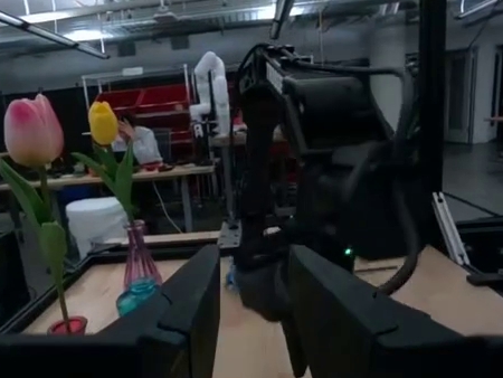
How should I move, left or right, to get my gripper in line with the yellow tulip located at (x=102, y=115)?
left
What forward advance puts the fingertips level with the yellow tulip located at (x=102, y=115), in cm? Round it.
38 centimetres
